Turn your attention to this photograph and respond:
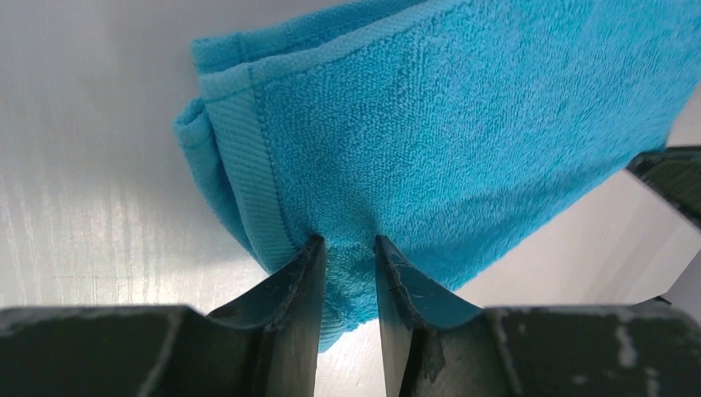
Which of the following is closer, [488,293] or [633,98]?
[633,98]

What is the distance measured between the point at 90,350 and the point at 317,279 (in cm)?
8.4

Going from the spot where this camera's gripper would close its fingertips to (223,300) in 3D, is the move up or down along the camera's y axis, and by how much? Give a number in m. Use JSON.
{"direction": "down", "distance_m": 0.028}

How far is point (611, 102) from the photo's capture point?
0.594ft

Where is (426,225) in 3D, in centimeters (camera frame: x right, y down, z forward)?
(3.7, 1.5, 15.7)

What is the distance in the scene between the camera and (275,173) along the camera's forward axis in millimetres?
115

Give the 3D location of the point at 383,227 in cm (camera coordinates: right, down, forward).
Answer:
(1.7, 1.5, 14.7)

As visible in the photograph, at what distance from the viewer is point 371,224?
0.14 metres

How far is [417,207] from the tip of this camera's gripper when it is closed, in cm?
3.5

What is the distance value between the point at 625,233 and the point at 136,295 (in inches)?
16.93

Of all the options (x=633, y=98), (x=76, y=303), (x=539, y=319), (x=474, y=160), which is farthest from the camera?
(x=633, y=98)

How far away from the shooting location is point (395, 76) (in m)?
0.12

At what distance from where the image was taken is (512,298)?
0.28 meters

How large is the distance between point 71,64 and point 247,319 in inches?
3.08

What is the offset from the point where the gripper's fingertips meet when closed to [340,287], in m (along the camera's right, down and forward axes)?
(-0.001, 0.024, 0.000)

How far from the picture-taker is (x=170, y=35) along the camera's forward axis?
0.308ft

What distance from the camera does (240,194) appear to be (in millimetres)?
114

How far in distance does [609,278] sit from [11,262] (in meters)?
0.51

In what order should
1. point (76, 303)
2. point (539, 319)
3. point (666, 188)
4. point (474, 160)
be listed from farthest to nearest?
1. point (666, 188)
2. point (474, 160)
3. point (76, 303)
4. point (539, 319)

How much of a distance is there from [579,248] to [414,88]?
0.895ft

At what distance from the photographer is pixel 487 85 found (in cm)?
14.0

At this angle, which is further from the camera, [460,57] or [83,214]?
[460,57]

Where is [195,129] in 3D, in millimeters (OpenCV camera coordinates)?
(-44, -18, 102)

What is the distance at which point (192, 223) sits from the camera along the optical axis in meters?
0.12

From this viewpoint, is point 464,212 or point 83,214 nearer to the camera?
point 83,214

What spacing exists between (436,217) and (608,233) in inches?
10.75

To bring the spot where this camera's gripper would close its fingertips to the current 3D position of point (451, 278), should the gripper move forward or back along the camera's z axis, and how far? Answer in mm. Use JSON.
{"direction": "forward", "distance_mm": 25}
